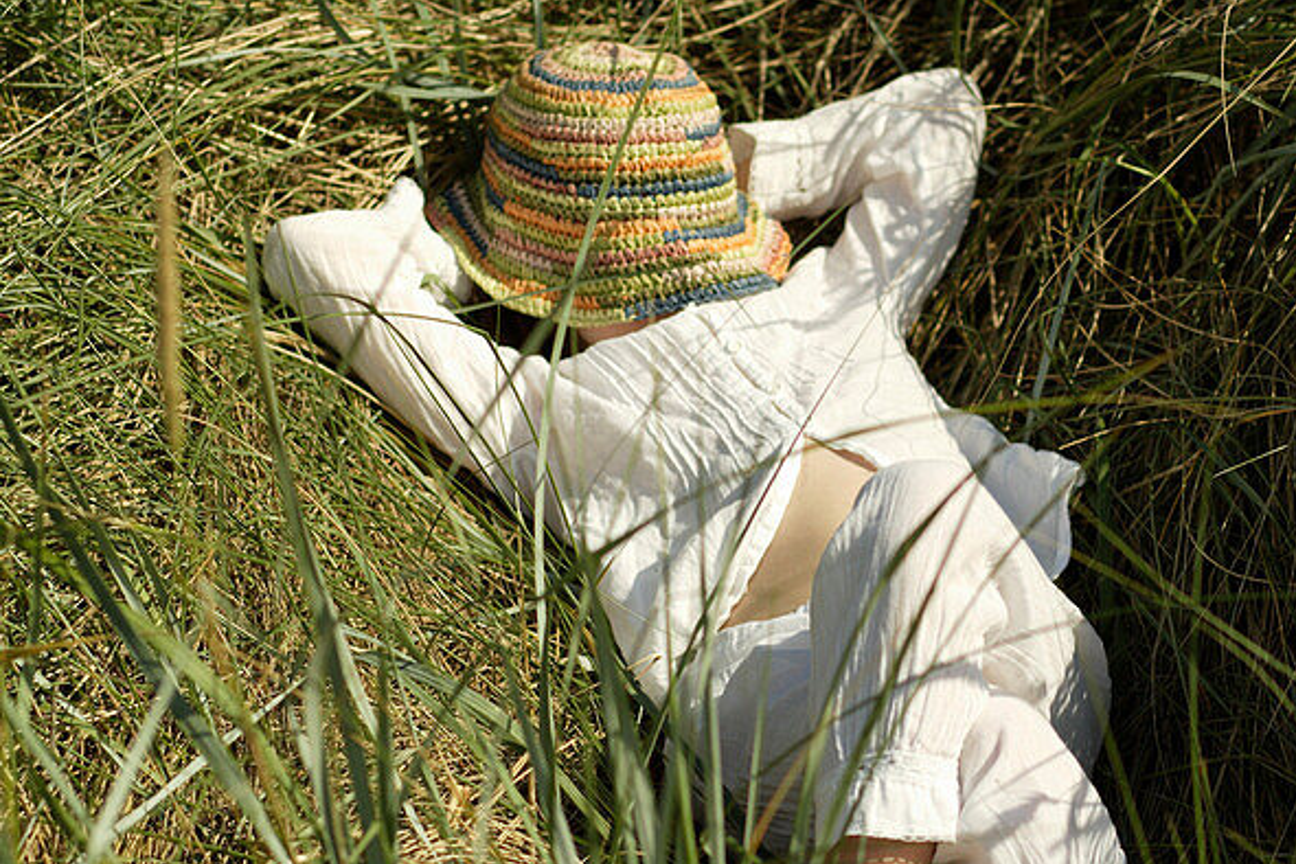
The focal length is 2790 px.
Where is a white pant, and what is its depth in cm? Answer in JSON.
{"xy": [965, 775], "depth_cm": 212.2}
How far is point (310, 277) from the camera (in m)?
2.409
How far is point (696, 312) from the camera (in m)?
2.428
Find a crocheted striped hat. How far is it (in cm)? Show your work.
Location: (608, 194)
Edges: (459, 178), (788, 237)
Apparent span = √((788 − 459)² + (237 − 178)²) = 334 px
Real span ≈ 29.2 cm
Distance from the camera = focal length × real span ÷ apparent span = 2790 × 29.2 ÷ 334 = 243.9 cm
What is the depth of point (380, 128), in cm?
267.0
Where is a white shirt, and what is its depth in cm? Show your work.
Location: (691, 373)
Edges: (387, 404), (1069, 461)
Apparent span = √((1069 − 387)² + (461 − 404)²) = 684 px
Real span ≈ 58.7 cm
Distance from the camera = focal length × real span ÷ apparent span = 2790 × 58.7 ÷ 684 = 239.4 cm
